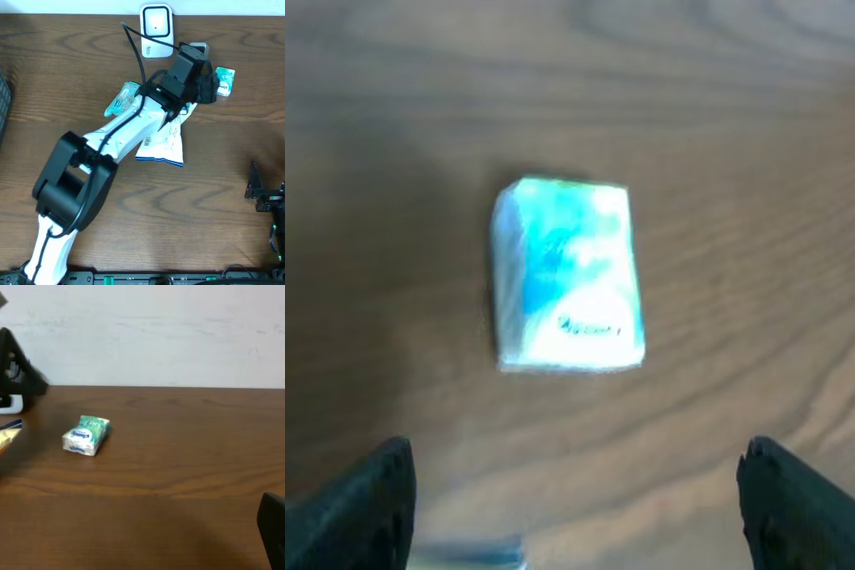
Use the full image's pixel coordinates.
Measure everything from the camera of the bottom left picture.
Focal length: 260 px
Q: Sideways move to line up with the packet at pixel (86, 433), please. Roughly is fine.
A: 5 cm left
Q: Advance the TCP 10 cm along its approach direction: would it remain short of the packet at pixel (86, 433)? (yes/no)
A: yes
